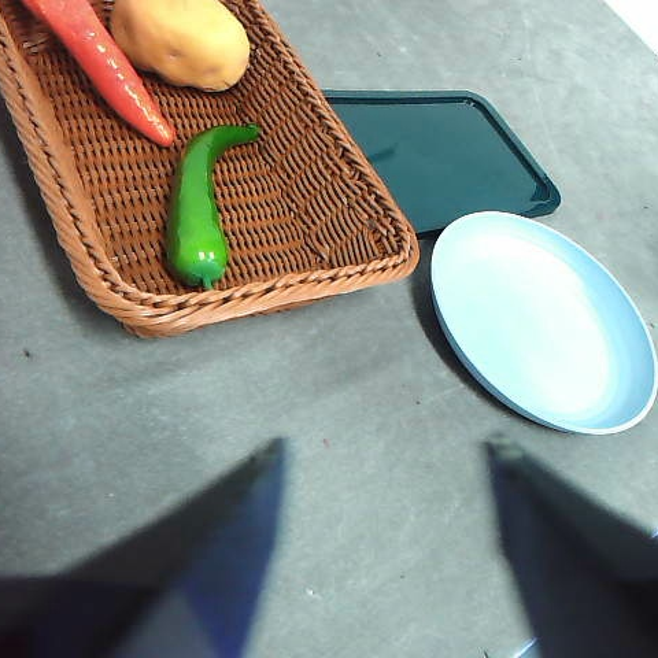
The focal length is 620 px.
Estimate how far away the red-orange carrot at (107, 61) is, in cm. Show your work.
Physical size ≈ 2.7 cm
Edges: (88, 79), (121, 50)
Size in pixels = √((121 − 88)² + (79 − 50)²) = 44 px
Distance = focal length × physical size ÷ size in pixels = 620 × 2.7 ÷ 44 = 38.0 cm
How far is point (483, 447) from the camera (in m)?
0.399
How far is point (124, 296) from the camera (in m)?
0.277
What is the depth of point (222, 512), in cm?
9.6
